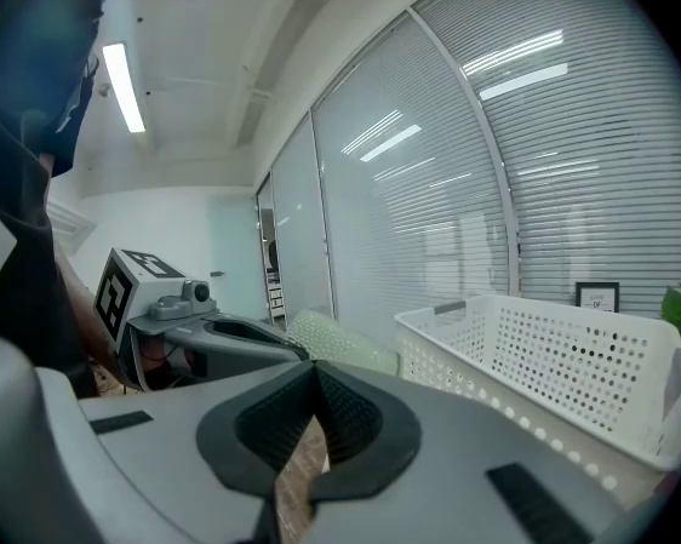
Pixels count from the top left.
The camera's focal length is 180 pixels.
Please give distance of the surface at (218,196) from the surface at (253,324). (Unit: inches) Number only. 137.0
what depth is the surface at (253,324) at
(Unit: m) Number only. 0.158
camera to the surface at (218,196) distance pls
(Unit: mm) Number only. 2645
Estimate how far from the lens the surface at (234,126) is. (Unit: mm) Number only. 2251
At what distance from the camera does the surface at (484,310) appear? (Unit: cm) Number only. 33.4
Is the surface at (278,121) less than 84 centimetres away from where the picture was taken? No
